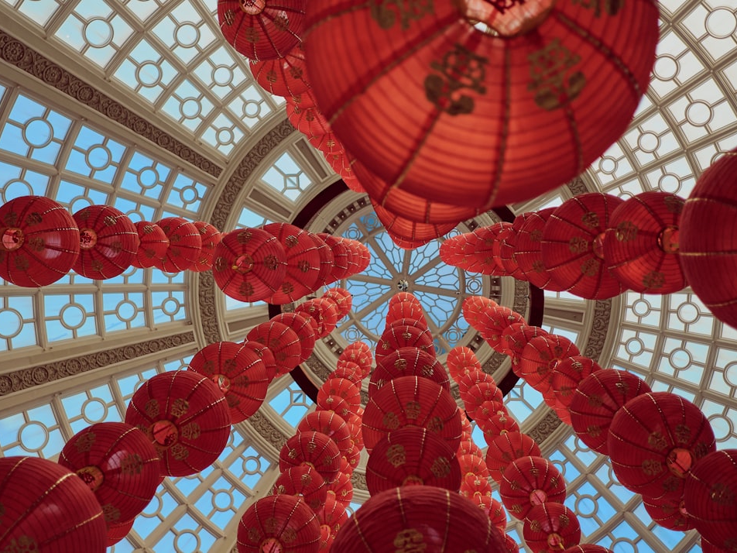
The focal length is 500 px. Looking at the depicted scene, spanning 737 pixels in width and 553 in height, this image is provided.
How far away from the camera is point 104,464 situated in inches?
185

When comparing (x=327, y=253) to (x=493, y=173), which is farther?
(x=327, y=253)

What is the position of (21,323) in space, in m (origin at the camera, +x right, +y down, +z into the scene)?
(-8.30, 1.12, 11.93)

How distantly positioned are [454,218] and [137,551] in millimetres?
14746

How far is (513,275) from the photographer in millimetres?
8066

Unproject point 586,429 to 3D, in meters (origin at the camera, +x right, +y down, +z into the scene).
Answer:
(2.69, 1.89, 6.19)

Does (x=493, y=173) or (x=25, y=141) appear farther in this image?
(x=25, y=141)

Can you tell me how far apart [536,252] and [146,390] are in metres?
5.10

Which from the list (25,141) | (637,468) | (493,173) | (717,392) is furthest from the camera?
(717,392)

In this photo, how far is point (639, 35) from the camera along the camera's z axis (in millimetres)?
2530

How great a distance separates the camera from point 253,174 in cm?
1571

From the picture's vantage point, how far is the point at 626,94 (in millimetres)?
2567

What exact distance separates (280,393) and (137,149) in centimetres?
931

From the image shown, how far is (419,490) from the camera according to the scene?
4033 mm

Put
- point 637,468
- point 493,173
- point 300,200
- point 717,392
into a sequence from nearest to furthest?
point 493,173 < point 637,468 < point 717,392 < point 300,200

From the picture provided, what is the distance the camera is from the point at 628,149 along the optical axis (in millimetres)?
13839

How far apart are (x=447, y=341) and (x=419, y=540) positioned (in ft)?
49.6

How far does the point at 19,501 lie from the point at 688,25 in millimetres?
14443

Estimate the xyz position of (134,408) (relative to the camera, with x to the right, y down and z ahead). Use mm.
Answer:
(-2520, 1421, 5379)

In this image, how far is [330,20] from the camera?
2.58 metres

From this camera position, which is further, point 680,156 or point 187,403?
point 680,156

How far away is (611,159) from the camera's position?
1438cm

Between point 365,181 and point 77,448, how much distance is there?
3.77 meters
